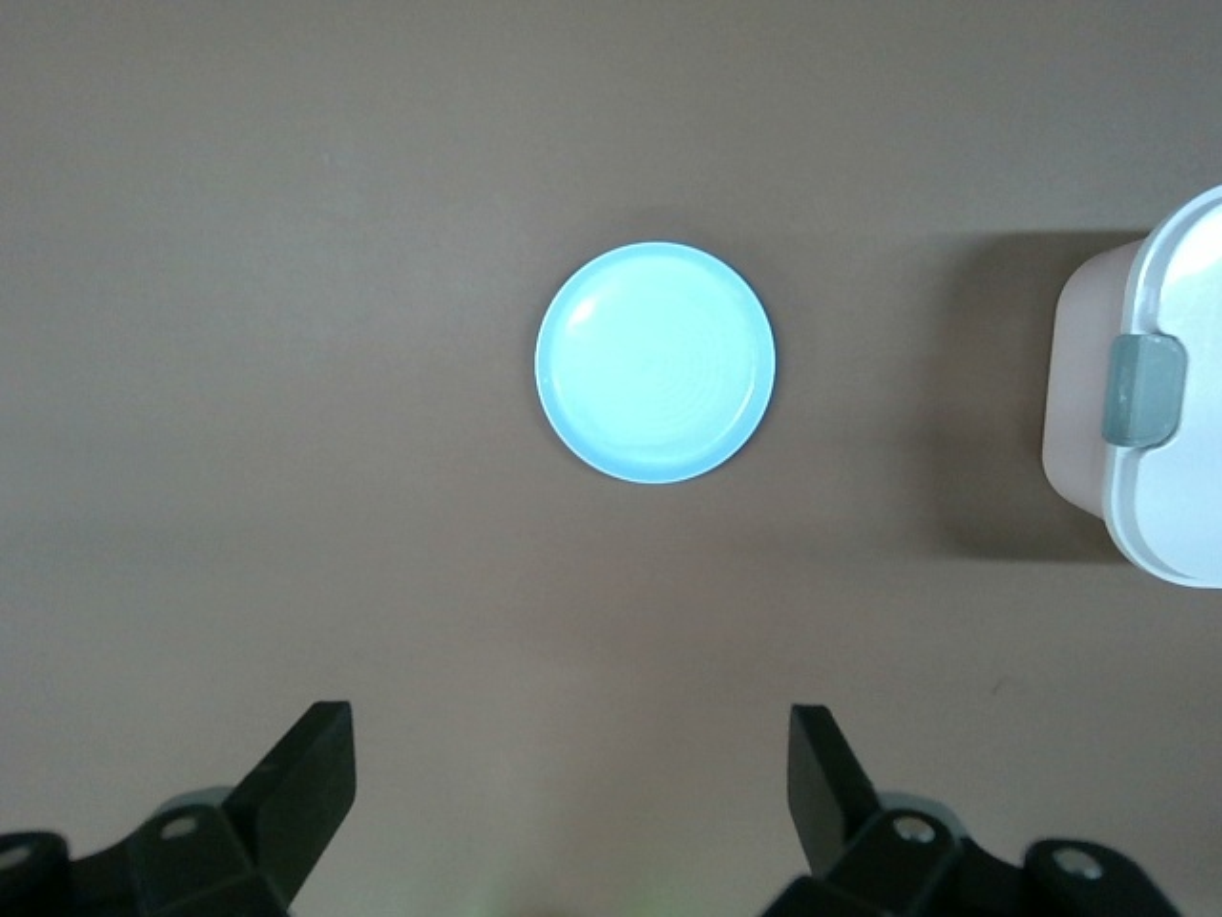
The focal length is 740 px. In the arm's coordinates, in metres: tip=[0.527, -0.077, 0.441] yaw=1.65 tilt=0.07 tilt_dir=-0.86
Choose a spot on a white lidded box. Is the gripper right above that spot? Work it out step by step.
White lidded box: at (1144, 411)
Going straight down, the gripper lands at: (635, 474)
Gap right in the image ~ 0.299 m
Gap up in the image ~ 0.053 m
Image right, in the arm's axes = (cos(yaw), sin(yaw)) = (cos(1.65), sin(1.65)) = (-0.079, 0.997)
Image up, in the arm's axes = (-sin(yaw), cos(yaw)) = (-0.997, -0.079)
Move = gap right * image right + gap up * image up = 0.299 * (-0.079, 0.997) + 0.053 * (-0.997, -0.079) = (-0.076, 0.294) m
Goal = tip + move = (0.527, -0.077) + (-0.076, 0.294) = (0.451, 0.217) m
Distance to move = sqrt((-0.076)**2 + 0.294**2) = 0.304 m
Lined up (within 0.02 m)? 0.304 >= 0.02, so no
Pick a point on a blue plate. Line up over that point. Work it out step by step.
Blue plate: at (653, 360)
Going straight down, the gripper lands at: (635, 474)
Gap right in the image ~ 0.015 m
Gap up in the image ~ 0.089 m
Image right, in the arm's axes = (cos(yaw), sin(yaw)) = (cos(1.65), sin(1.65)) = (-0.079, 0.997)
Image up, in the arm's axes = (-sin(yaw), cos(yaw)) = (-0.997, -0.079)
Move = gap right * image right + gap up * image up = 0.015 * (-0.079, 0.997) + 0.089 * (-0.997, -0.079) = (-0.090, 0.008) m
Goal = tip + move = (0.527, -0.077) + (-0.090, 0.008) = (0.437, -0.069) m
Distance to move = sqrt((-0.090)**2 + 0.008**2) = 0.090 m
Lined up before the move (within 0.02 m)? 0.090 >= 0.02, so no
